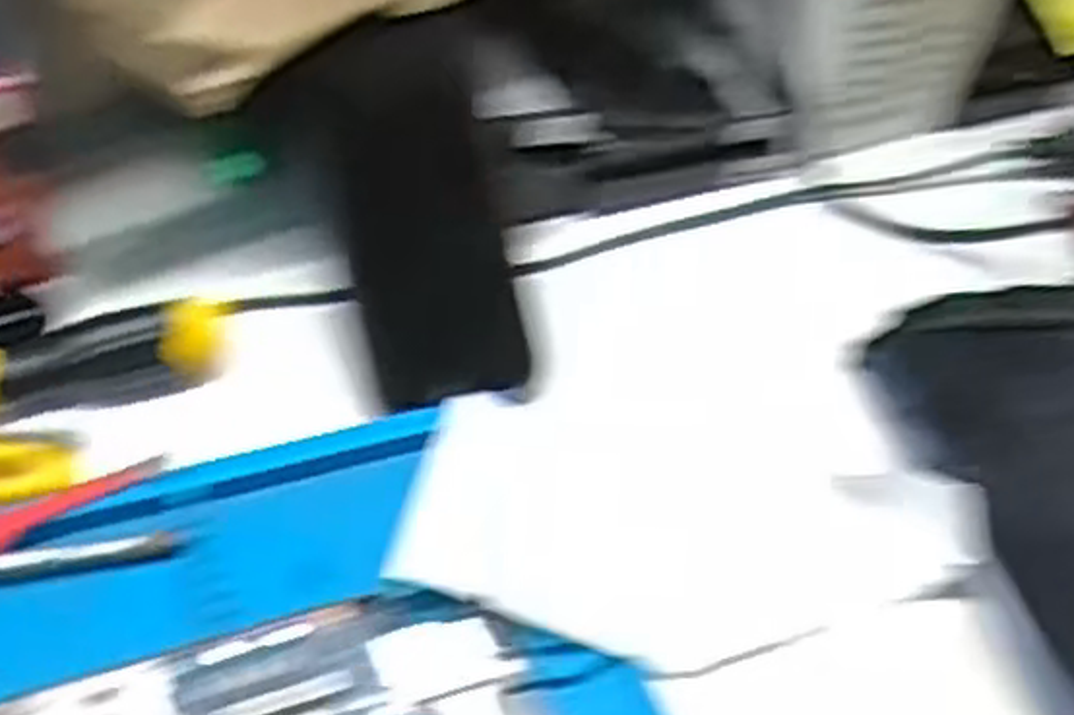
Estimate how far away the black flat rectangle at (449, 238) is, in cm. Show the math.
Edge pixels: (387, 24), (461, 395)
Physical size: about 14.5 cm
Apparent size = sqrt((461 - 387)^2 + (395 - 24)^2) = 378 px
Focal length: about 1350 px
Depth = focal length * physical size / apparent size = 1350 * 14.5 / 378 = 51.8 cm
